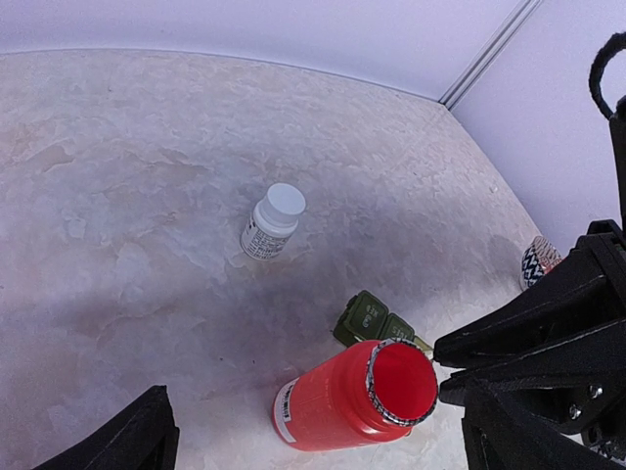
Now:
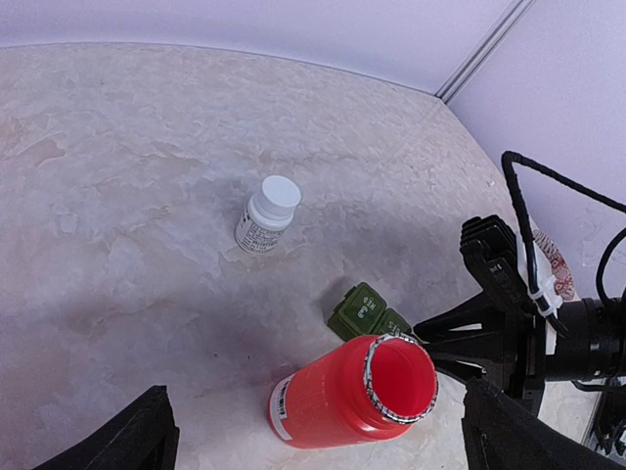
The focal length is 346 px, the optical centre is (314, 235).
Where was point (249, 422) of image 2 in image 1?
[254, 425]
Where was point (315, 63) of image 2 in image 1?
[319, 70]
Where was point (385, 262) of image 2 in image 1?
[389, 269]
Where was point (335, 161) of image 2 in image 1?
[340, 168]
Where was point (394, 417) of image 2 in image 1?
[395, 420]
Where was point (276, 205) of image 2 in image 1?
[281, 212]
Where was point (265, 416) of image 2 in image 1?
[269, 419]
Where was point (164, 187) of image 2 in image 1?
[171, 194]
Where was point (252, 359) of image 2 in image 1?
[257, 363]
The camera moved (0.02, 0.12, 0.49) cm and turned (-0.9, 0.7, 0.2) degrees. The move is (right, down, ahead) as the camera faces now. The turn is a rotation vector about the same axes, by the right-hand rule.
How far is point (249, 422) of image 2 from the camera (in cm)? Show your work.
Match in image 1: (254, 425)
Lens distortion: too large to triangulate
Depth by eye ≈ 19.1 cm
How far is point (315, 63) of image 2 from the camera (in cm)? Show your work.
Match in image 1: (319, 70)
Lens distortion: too large to triangulate
Depth by eye ≈ 56.3 cm
